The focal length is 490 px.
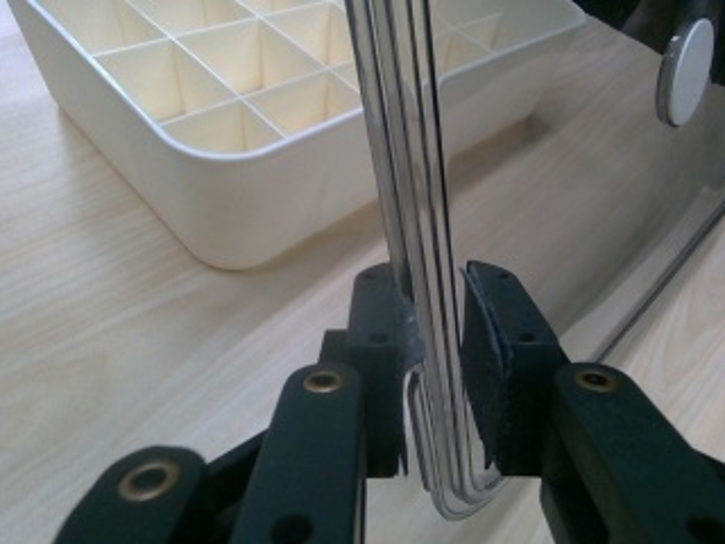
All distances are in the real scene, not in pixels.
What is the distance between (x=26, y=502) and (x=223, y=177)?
0.13 m

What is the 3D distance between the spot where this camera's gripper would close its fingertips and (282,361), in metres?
0.12

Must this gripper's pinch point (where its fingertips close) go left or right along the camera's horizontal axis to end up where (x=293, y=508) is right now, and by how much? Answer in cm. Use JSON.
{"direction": "left", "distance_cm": 2.2}

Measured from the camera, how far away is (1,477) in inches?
6.90

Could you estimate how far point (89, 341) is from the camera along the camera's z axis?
20.9 centimetres

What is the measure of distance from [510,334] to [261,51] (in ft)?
0.94

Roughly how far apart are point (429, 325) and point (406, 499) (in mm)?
124

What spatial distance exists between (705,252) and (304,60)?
279 millimetres

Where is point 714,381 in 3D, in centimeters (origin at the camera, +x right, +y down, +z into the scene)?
(18.3, 5.7, 24.5)

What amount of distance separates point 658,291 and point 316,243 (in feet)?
0.65

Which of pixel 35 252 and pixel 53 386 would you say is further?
pixel 35 252

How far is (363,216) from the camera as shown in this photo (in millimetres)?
277

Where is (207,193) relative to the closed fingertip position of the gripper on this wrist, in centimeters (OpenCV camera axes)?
(-7.4, -3.8, 7.8)

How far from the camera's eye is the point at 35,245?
0.765 ft

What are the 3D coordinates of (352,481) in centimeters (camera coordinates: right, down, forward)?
(-0.1, 2.3, 5.3)

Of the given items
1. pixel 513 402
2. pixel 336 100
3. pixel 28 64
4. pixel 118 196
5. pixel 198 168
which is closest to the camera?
pixel 513 402

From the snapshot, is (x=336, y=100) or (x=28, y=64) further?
(x=28, y=64)

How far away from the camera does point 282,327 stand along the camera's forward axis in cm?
22.7

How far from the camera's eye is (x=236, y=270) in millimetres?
241

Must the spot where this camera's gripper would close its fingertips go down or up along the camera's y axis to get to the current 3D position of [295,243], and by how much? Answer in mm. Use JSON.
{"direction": "up", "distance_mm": 22}

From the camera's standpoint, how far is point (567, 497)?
0.07 metres

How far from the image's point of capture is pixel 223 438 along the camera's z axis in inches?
7.63

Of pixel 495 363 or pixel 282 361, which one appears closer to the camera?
pixel 495 363

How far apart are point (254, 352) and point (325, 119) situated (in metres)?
0.15

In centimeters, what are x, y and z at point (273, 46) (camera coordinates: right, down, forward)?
(-5.4, -13.7, 30.1)

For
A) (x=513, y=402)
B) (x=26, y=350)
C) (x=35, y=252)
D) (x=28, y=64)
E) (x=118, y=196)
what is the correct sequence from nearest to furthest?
(x=513, y=402), (x=26, y=350), (x=35, y=252), (x=118, y=196), (x=28, y=64)

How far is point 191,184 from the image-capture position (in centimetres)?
18.9
